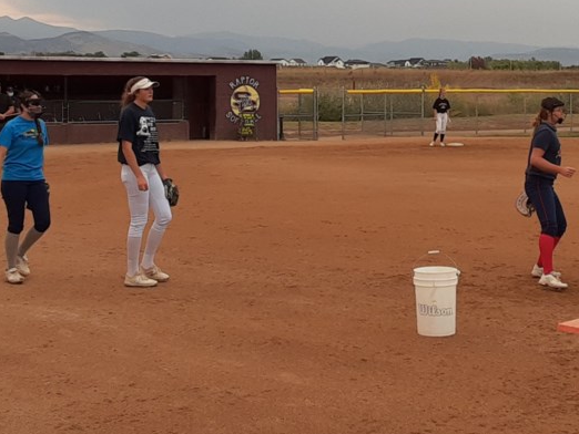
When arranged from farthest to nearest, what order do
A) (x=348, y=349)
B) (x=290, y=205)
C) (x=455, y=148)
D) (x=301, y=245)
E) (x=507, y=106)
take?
(x=507, y=106)
(x=455, y=148)
(x=290, y=205)
(x=301, y=245)
(x=348, y=349)

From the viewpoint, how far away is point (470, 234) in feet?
45.6

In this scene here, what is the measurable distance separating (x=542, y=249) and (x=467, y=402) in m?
4.09

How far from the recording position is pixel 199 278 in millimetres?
10531

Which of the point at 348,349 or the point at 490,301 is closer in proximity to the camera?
the point at 348,349

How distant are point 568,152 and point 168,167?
12.2 metres

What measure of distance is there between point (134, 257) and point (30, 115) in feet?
5.44

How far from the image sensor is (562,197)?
59.9 ft

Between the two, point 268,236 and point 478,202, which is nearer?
point 268,236

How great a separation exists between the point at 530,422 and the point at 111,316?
12.5 ft

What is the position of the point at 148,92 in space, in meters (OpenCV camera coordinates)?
(-1.27, -1.12, 9.65)

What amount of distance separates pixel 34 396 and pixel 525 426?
2873 millimetres

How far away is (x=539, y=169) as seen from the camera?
1028 centimetres

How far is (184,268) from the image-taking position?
1110 centimetres

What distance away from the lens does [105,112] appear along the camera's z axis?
3568 centimetres

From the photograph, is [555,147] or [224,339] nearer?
[224,339]

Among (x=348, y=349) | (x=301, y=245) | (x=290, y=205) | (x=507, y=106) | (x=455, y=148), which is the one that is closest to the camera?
(x=348, y=349)

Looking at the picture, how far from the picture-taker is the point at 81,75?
35.0m

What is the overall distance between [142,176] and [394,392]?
3783 millimetres

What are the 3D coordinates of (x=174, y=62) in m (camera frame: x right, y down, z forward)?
(-3.83, -5.16, 35.81)

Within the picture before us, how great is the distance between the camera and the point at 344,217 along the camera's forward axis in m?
15.5

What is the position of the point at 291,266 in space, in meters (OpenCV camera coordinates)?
(0.02, 0.52, 11.32)

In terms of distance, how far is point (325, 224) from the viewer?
581 inches
